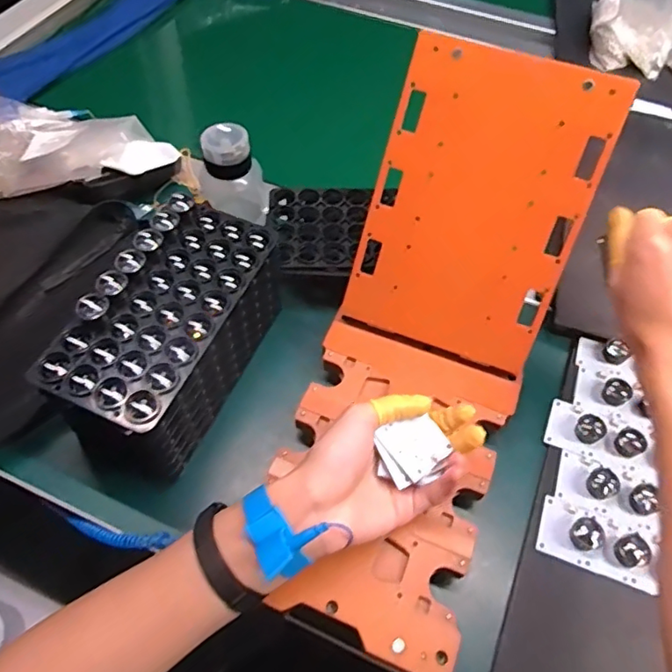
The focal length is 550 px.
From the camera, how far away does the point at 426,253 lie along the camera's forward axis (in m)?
0.45

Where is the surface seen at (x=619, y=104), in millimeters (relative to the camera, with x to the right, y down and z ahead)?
(202, -165, 388)

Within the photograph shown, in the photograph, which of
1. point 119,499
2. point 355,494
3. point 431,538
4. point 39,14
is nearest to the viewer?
point 355,494

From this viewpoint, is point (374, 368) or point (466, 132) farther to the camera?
point (374, 368)

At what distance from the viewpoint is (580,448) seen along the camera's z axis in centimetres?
47.1

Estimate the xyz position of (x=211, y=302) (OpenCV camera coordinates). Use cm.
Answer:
(-9.5, -2.6, 41.8)

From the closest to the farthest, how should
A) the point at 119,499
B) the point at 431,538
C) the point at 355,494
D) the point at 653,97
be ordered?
the point at 355,494 < the point at 431,538 < the point at 119,499 < the point at 653,97

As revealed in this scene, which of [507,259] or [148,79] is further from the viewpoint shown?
[148,79]

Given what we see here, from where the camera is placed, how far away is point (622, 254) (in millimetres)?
414

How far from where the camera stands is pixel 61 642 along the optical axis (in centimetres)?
35.0

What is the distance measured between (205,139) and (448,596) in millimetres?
435

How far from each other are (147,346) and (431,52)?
302 mm

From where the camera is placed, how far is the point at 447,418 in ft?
1.32

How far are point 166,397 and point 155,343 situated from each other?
0.05 meters

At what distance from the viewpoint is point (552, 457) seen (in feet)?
1.54

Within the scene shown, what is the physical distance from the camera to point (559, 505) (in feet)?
1.46

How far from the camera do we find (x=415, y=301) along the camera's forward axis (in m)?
0.47

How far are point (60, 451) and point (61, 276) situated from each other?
0.523 ft

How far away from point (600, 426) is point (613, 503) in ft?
0.20

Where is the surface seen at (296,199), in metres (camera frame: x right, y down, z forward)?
(-0.039, -0.135, 0.541)

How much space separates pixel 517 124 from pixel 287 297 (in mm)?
261

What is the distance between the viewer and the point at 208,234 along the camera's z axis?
0.45m

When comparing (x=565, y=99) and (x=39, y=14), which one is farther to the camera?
(x=39, y=14)
